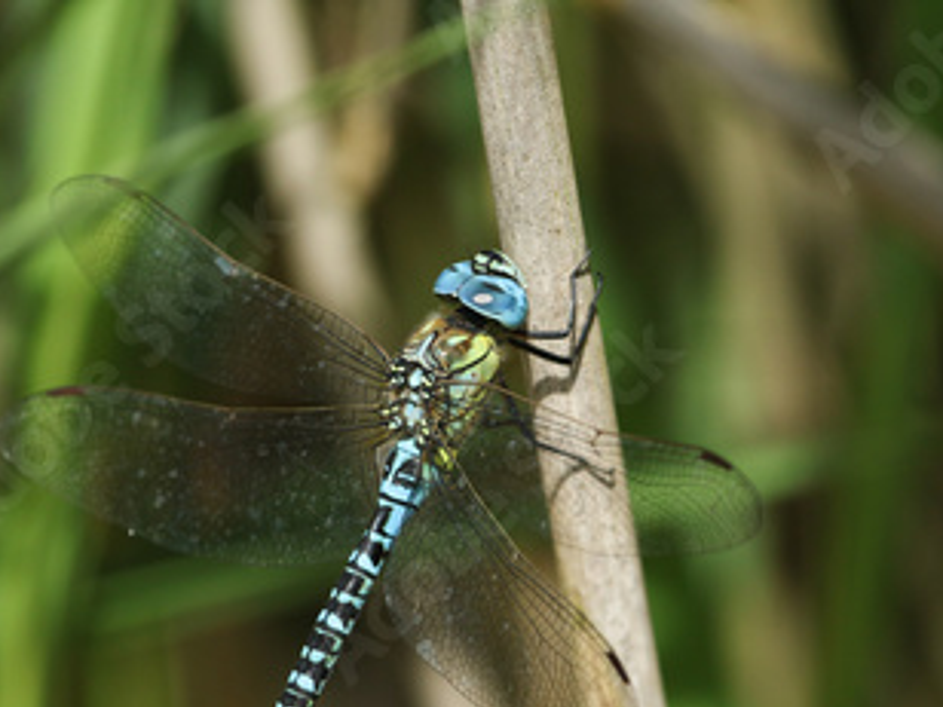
**Question:** Checking: how far is the blue dragonfly at (x=359, y=478) from my camera right now? Answer in a sentence.
**Answer:** The blue dragonfly at (x=359, y=478) is at a depth of 7.1 inches.

